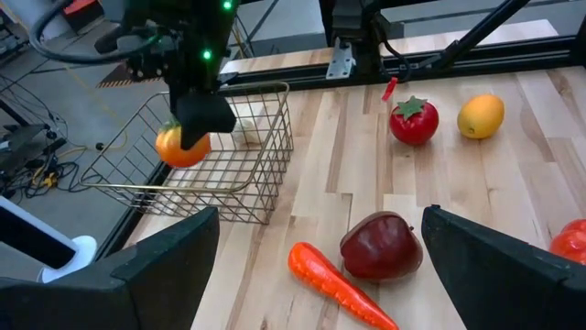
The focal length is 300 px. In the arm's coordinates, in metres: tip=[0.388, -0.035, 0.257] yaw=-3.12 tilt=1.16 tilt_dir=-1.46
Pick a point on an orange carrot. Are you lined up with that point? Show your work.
Orange carrot: at (312, 267)
Going straight down, the gripper lands: below the image
Gap right in the image ≈ -0.041 m
Gap up in the image ≈ 0.101 m
Image right, in the arm's axes = (cos(yaw), sin(yaw)) = (cos(-3.12), sin(-3.12)) = (-1.000, -0.022)
Image up, in the arm's axes = (-sin(yaw), cos(yaw)) = (0.022, -1.000)
Move = gap right × image right + gap up × image up = -0.041 × (-1.000, -0.022) + 0.101 × (0.022, -1.000) = (0.043, -0.100) m
Goal = tip + move = (0.388, -0.035) + (0.043, -0.100) = (0.431, -0.135) m
Distance to move = √(0.043² + (-0.100)²) = 0.109 m
Lined up (within 0.02 m)? 0.109 ≥ 0.02, so no
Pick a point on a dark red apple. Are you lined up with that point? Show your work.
Dark red apple: at (381, 251)
Going straight down, the gripper lands: below the image
Gap right in the image ≈ 0.036 m
Gap up in the image ≈ 0.094 m
Image right, in the arm's axes = (cos(yaw), sin(yaw)) = (cos(-3.12), sin(-3.12)) = (-1.000, -0.022)
Image up, in the arm's axes = (-sin(yaw), cos(yaw)) = (0.022, -1.000)
Move = gap right × image right + gap up × image up = 0.036 × (-1.000, -0.022) + 0.094 × (0.022, -1.000) = (-0.034, -0.095) m
Goal = tip + move = (0.388, -0.035) + (-0.034, -0.095) = (0.354, -0.130) m
Distance to move = √((-0.034)² + (-0.095)²) = 0.101 m
Lined up (within 0.02 m)? 0.101 ≥ 0.02, so no
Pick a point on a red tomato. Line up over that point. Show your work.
Red tomato: at (569, 243)
Going straight down, the gripper lands: below the image
Gap right in the image ≈ 0.211 m
Gap up in the image ≈ 0.086 m
Image right, in the arm's axes = (cos(yaw), sin(yaw)) = (cos(-3.12), sin(-3.12)) = (-1.000, -0.022)
Image up, in the arm's axes = (-sin(yaw), cos(yaw)) = (0.022, -1.000)
Move = gap right × image right + gap up × image up = 0.211 × (-1.000, -0.022) + 0.086 × (0.022, -1.000) = (-0.209, -0.091) m
Goal = tip + move = (0.388, -0.035) + (-0.209, -0.091) = (0.179, -0.126) m
Distance to move = √((-0.209)² + (-0.091)²) = 0.228 m
Already lined up (within 0.02 m)? 0.228 ≥ 0.02, so no
